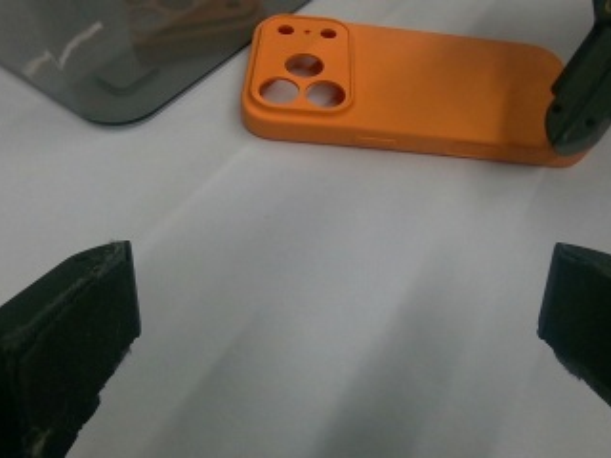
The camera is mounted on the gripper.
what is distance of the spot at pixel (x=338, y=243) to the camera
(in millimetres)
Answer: 156 mm
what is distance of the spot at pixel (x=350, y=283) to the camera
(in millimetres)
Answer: 147 mm
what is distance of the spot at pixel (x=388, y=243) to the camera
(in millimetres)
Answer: 157 mm
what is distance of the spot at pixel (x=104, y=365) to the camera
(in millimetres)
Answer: 75 mm
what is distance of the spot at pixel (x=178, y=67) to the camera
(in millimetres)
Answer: 197 mm
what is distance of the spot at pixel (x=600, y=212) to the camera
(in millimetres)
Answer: 174 mm
